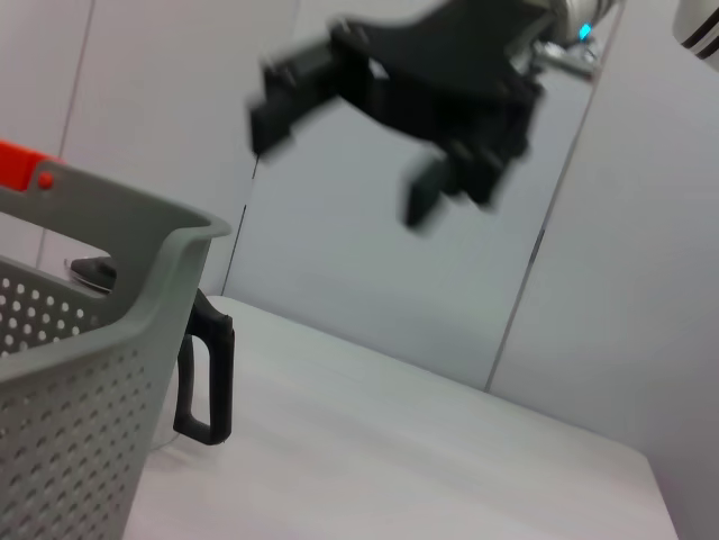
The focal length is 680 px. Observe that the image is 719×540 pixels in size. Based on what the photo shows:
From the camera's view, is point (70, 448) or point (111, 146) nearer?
point (70, 448)

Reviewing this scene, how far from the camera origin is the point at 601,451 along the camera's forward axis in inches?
31.33

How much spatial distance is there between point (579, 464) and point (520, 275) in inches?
9.59

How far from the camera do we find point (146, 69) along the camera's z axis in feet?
2.189

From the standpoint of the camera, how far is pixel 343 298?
0.938 metres

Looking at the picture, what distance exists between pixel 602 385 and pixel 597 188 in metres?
0.242

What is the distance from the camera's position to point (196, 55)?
2.433 ft

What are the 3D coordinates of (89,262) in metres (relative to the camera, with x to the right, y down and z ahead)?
(-0.185, -0.008, 0.484)

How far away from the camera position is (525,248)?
2.830 ft

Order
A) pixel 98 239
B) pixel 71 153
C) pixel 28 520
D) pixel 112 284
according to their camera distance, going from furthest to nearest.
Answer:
1. pixel 71 153
2. pixel 112 284
3. pixel 98 239
4. pixel 28 520

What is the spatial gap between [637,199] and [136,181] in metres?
0.572

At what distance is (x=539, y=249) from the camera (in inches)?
33.80

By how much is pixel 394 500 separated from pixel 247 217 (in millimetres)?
538

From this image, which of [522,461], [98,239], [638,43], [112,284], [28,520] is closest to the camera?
[28,520]

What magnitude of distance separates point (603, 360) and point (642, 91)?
0.324 m

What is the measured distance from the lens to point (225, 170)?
88.3 cm

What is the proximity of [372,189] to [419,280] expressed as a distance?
0.450 ft

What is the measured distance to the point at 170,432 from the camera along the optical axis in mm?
521

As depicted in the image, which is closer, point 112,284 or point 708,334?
point 112,284

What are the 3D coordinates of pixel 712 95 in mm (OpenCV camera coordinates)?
(411, -205, 787)

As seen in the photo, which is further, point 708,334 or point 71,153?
point 708,334

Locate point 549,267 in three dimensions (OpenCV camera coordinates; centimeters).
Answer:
(24.7, -0.9, 85.6)

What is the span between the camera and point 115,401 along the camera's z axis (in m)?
0.280
